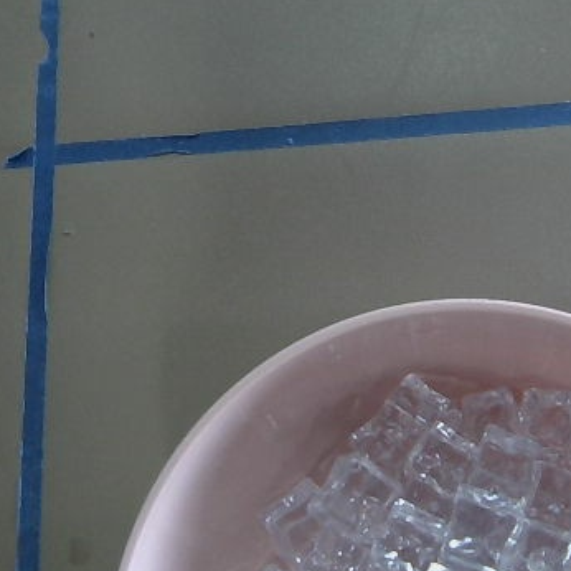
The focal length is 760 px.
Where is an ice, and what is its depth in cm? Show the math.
Position in the image: (439, 459)
Endpoints: (415, 444), (466, 473)
Apparent size = sqrt((466 - 415)**2 + (473 - 444)**2) = 59 px
Actual size ~ 2.0 cm
Distance = focal length * actual size / apparent size = 760 * 2.0 / 59 = 25.8 cm
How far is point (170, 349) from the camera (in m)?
0.330
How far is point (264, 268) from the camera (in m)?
0.332
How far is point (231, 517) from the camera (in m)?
0.264
